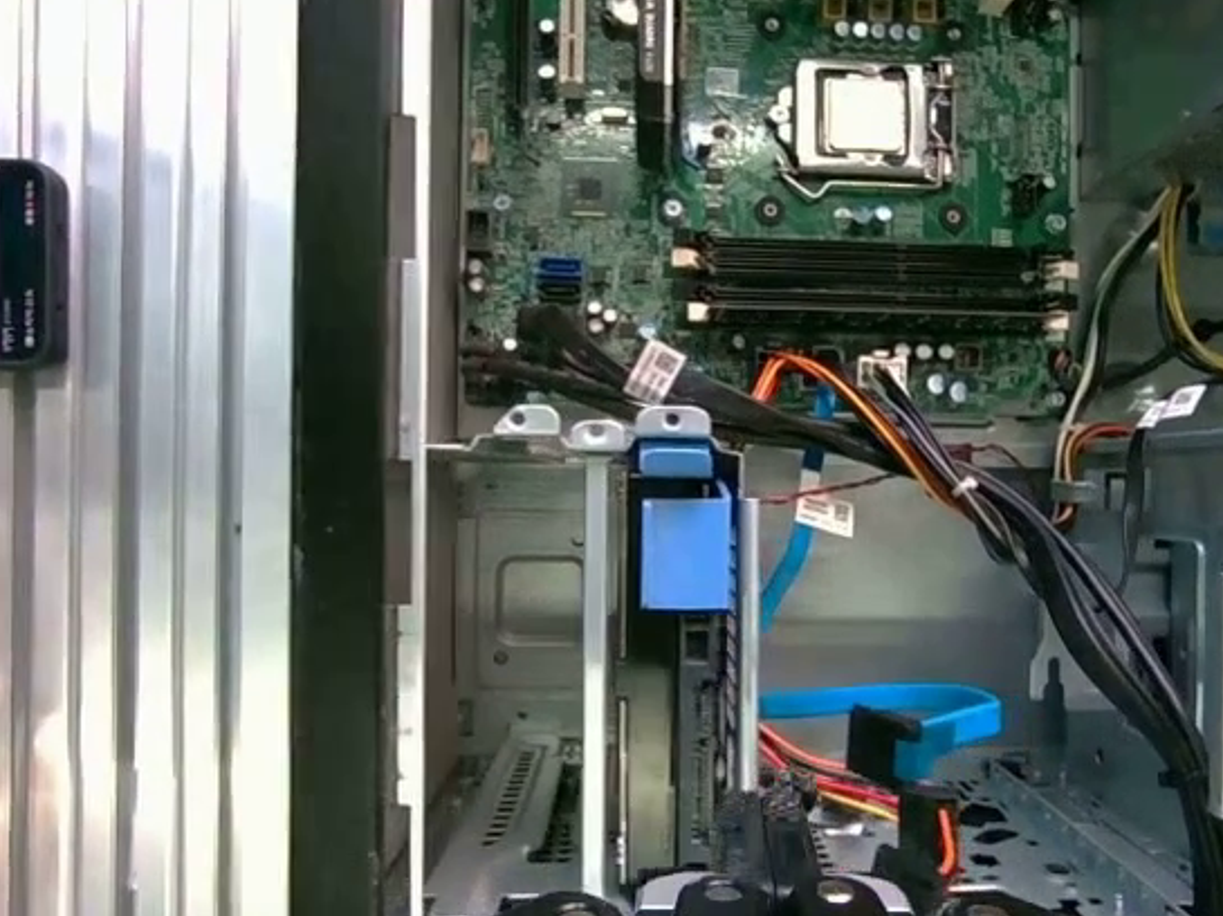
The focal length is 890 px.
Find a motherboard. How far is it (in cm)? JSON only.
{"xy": [750, 144], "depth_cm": 35.3}
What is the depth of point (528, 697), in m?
0.359
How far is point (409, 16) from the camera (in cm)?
19.5
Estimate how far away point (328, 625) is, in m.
0.188
